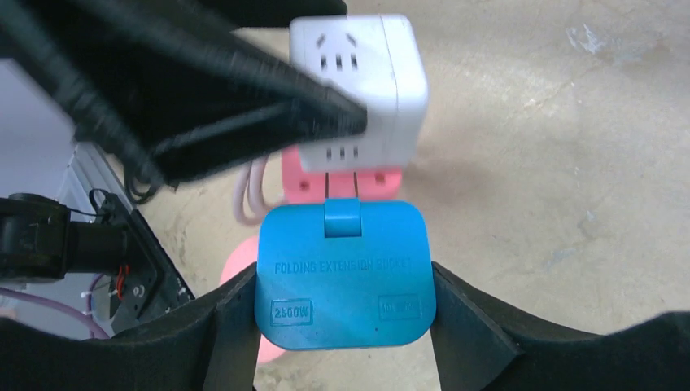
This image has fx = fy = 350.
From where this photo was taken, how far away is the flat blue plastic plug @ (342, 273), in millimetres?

127 mm.

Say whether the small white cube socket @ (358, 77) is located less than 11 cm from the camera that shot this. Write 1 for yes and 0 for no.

0

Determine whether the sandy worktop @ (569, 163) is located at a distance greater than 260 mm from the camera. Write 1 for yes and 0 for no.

0

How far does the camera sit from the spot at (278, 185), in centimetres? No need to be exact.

34 cm.

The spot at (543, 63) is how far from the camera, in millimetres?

223 mm.

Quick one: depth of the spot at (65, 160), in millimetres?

627 mm.

